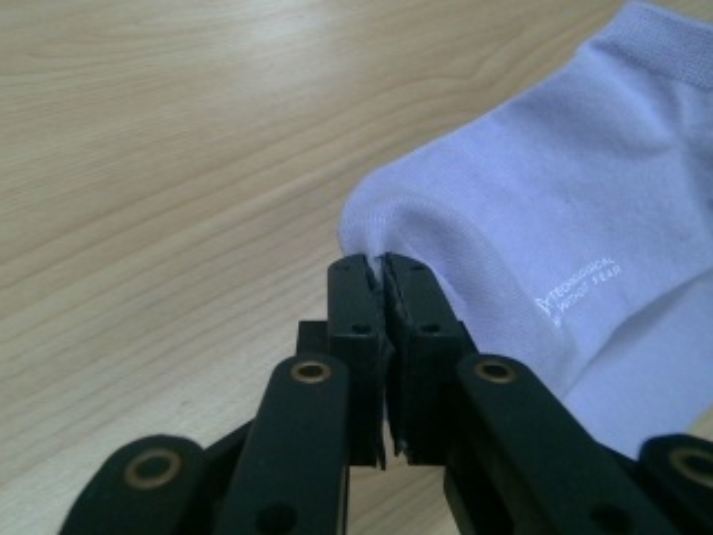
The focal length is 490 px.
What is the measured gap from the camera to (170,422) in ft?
0.511

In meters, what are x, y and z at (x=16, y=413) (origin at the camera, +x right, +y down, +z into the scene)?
(-0.109, 0.047, 0.148)

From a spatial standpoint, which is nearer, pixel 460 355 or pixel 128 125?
pixel 460 355

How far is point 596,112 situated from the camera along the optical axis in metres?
0.150

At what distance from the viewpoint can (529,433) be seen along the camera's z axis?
6.0cm

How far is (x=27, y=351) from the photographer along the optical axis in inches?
6.19

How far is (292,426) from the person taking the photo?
2.40 inches

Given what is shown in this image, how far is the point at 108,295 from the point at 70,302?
0.043 ft

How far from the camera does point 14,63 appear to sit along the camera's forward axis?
0.213 metres

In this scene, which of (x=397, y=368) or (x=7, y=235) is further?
(x=7, y=235)

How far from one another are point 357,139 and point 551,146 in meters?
0.099

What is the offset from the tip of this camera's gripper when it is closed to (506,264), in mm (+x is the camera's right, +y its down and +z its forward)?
(36, -8, 13)

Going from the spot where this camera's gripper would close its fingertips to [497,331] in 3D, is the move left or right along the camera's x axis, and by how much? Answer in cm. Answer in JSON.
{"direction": "right", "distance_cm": 3.0}

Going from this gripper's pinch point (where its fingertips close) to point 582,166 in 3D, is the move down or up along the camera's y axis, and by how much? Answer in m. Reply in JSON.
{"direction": "up", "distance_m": 0.039}

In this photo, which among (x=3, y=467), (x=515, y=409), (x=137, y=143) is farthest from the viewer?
(x=137, y=143)

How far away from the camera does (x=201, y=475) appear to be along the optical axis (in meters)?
0.056

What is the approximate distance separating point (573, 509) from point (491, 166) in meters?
0.115

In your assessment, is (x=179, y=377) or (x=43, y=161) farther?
(x=43, y=161)

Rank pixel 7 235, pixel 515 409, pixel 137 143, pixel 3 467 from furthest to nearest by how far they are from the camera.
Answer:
pixel 137 143
pixel 7 235
pixel 3 467
pixel 515 409

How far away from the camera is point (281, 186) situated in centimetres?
20.9

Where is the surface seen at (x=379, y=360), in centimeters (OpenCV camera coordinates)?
(0.4, 1.5, 7.9)

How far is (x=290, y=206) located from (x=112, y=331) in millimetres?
86

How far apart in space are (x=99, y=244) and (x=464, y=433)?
16.2 centimetres

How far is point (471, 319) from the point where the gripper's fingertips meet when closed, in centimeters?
2.5

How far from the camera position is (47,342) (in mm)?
160

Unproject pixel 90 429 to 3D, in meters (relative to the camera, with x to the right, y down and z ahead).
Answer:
(-0.086, 0.052, 0.150)

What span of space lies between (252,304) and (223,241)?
0.098ft
